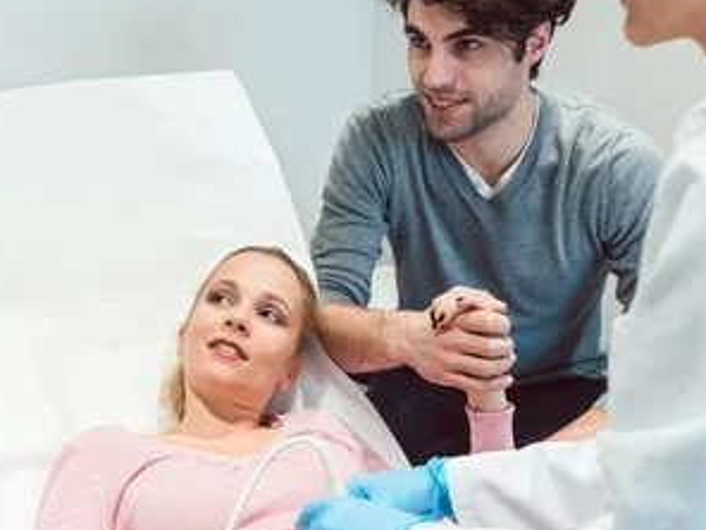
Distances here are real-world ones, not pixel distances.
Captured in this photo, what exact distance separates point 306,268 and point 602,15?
696 mm

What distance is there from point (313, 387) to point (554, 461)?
0.65 m

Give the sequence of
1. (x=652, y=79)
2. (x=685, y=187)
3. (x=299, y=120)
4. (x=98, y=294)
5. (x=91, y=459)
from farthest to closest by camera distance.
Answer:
(x=299, y=120)
(x=652, y=79)
(x=98, y=294)
(x=91, y=459)
(x=685, y=187)

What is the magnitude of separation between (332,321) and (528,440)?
35 cm

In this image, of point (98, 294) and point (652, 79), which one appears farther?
point (652, 79)

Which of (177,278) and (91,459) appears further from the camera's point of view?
(177,278)

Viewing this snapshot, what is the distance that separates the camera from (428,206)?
1824 millimetres

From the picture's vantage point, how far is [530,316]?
1.84 m

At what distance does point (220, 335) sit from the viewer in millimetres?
1609

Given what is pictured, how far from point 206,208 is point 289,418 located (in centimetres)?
37

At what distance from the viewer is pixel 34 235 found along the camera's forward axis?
169 cm

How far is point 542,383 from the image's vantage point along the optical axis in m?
1.89

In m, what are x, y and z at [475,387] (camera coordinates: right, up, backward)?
(0.15, -0.15, -1.57)

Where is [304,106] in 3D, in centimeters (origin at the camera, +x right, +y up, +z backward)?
(-10, 31, -240)

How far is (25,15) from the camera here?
6.23 feet

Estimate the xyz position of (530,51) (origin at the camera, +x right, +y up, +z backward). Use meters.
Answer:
(0.25, 0.30, -1.78)

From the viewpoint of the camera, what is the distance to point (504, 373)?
1.57 metres

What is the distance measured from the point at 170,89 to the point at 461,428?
679 millimetres

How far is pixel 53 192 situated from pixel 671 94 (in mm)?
986

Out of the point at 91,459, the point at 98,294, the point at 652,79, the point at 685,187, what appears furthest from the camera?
the point at 652,79

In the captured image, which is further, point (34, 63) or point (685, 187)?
point (34, 63)

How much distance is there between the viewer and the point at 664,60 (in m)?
2.01

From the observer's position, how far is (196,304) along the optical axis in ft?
5.49
